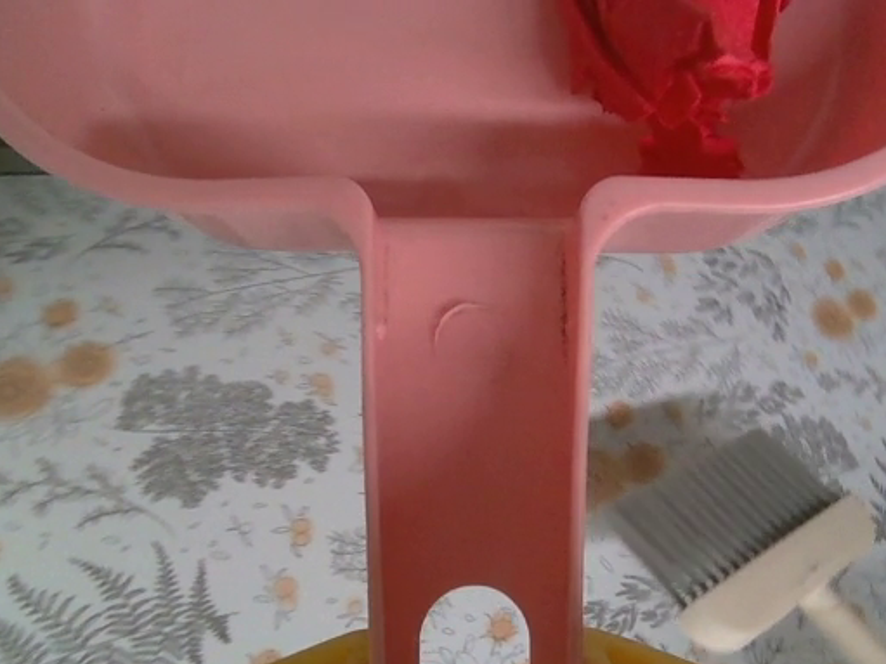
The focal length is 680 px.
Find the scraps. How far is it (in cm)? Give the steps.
Position in the image: (671, 70)
Edges: (576, 89), (768, 89)
Apparent size = 768 − 576 = 192 px
Physical size ≈ 3.0 cm
Depth = focal length × physical size / apparent size = 680 × 3.0 / 192 = 10.6 cm
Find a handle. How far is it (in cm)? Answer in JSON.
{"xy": [472, 432], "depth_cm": 7.9}
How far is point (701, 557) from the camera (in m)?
0.346
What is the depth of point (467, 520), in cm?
7.8
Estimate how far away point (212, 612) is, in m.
0.378
